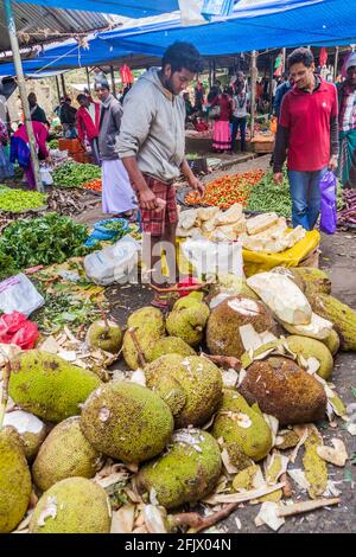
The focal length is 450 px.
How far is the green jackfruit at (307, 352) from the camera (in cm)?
265.0
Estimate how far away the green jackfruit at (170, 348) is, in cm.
260.4
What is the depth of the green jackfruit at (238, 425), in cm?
217.2
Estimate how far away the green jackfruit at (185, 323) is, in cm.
277.5
